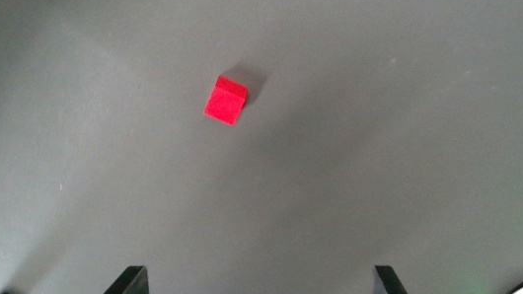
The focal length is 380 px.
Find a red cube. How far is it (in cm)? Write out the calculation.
Pixel: (228, 97)
Edges: (218, 119), (234, 82)
Span in pixels = √((234 - 218)² + (119 - 82)²) = 40 px
Actual span ≈ 4.5 cm
Distance from the camera = focal length × actual span / span in pixels = 380 × 4.5 / 40 = 42.8 cm
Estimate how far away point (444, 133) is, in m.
0.46
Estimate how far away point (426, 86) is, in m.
0.43
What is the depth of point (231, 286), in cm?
59.6
